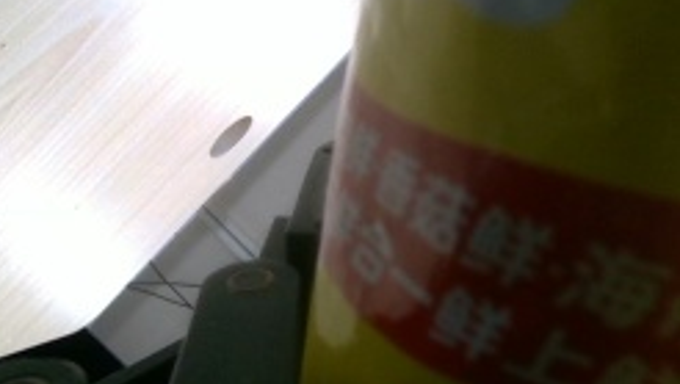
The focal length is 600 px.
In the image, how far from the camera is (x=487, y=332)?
0.055m

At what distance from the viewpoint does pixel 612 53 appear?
0.148 feet

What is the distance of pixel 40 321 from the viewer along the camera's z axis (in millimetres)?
549

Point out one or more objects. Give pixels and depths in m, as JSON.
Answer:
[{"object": "bag", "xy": [639, 156], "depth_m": 0.046}]

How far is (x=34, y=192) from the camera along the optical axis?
0.375m

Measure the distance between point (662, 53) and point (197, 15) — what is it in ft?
1.107

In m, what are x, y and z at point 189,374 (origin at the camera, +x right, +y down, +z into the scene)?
(-0.017, 0.020, 0.071)

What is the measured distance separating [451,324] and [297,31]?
1.440 ft

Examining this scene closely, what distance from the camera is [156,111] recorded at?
40.6 cm

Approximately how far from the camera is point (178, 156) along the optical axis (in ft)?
1.626

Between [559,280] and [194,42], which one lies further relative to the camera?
[194,42]

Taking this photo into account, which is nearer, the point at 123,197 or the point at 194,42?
the point at 194,42

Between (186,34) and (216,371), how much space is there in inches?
12.58

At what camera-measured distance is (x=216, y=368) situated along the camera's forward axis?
7.1cm

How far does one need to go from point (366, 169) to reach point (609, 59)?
25mm

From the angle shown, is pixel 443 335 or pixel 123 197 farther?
pixel 123 197

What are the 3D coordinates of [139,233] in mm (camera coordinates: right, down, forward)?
(-179, 36, 566)

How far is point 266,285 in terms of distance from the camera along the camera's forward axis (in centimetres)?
8.4
